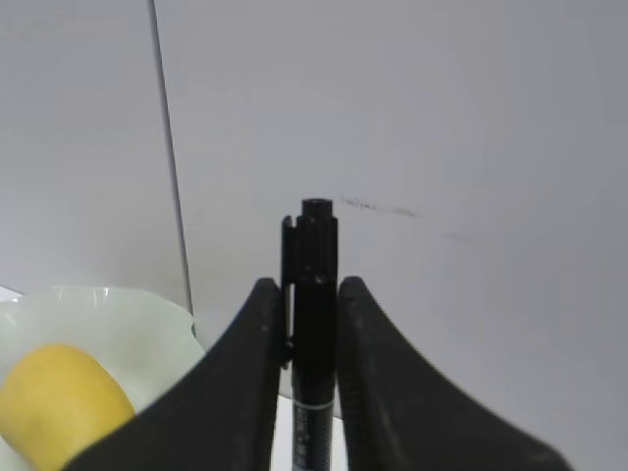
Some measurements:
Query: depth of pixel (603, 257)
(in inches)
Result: 8.8 in or so.
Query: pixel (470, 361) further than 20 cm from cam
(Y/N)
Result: Y
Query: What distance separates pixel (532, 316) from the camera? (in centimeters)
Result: About 25.0 cm from the camera.
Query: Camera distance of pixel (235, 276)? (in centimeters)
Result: The depth is 34.0 cm.
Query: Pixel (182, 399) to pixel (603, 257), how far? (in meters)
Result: Looks like 0.215 m.
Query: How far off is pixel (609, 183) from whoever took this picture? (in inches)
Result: 8.3 in from the camera.
